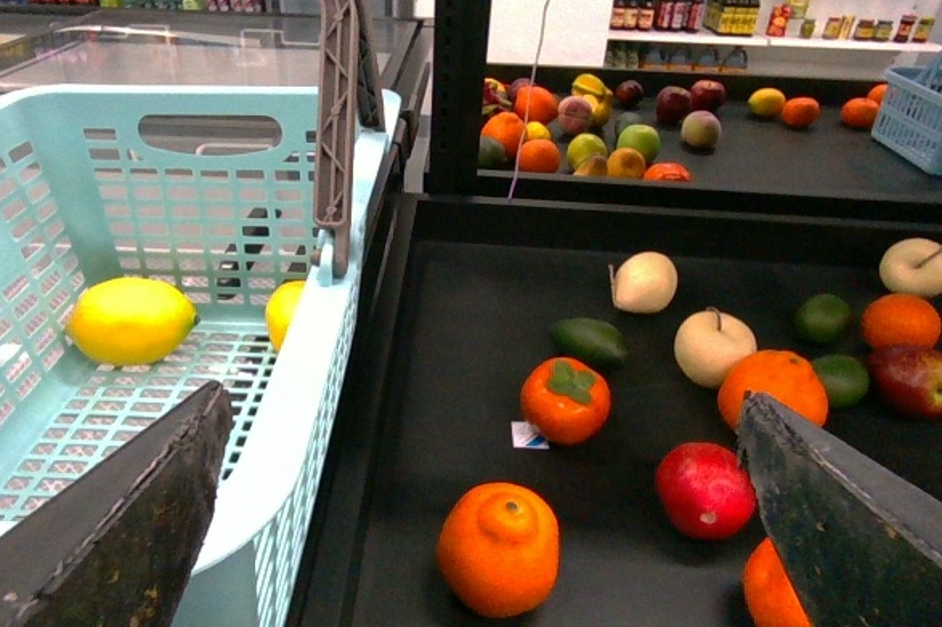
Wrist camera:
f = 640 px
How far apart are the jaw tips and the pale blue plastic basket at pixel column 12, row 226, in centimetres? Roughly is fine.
44 centimetres
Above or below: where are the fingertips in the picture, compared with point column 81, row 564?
above
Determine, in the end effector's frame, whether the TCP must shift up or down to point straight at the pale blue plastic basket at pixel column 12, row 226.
down
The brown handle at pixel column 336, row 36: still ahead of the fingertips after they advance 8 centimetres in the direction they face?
yes
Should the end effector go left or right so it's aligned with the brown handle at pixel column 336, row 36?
left
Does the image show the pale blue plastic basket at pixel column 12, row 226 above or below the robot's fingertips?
above
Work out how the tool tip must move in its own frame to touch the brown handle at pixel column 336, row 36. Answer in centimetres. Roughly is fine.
4 centimetres left, 3 centimetres up, 17 centimetres forward
